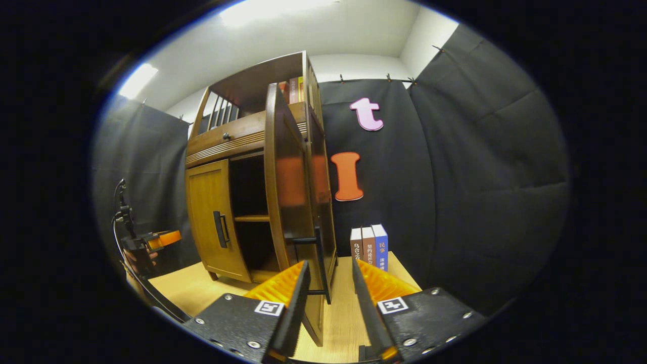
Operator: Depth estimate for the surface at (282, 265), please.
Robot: About 13.4 cm.
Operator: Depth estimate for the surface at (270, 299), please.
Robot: About 7.5 cm.
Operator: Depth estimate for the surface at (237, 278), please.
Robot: About 42.2 cm.
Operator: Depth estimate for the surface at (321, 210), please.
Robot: About 44.7 cm.
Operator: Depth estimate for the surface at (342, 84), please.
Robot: About 87.6 cm.
